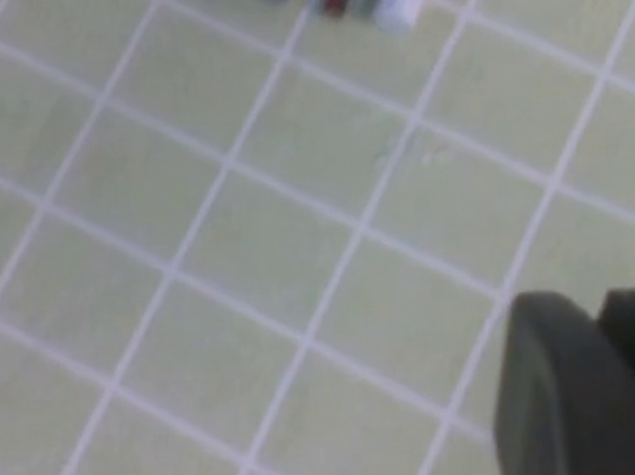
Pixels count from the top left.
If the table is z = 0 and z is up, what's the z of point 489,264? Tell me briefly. Its height is 0.0 cm.
